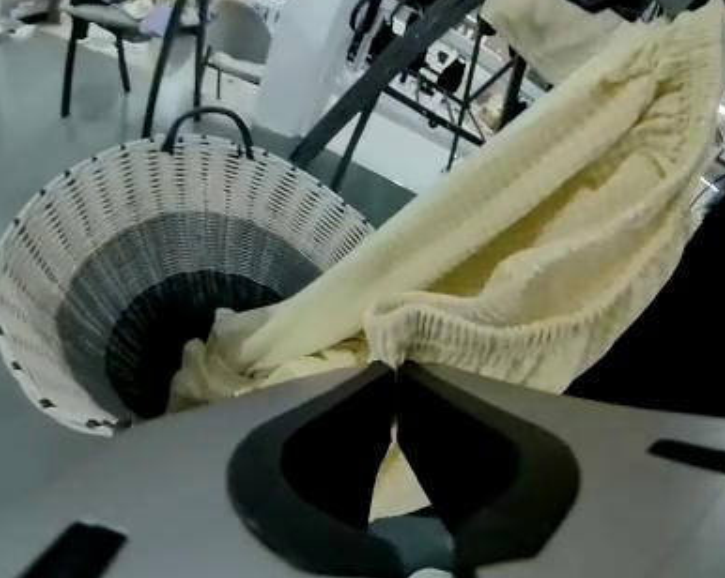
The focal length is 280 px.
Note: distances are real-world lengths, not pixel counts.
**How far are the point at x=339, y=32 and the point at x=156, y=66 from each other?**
0.68 meters

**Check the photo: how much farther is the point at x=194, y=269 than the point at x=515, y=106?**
0.14 meters

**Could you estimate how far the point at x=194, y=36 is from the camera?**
0.66 meters

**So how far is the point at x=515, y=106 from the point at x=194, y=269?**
0.70 meters

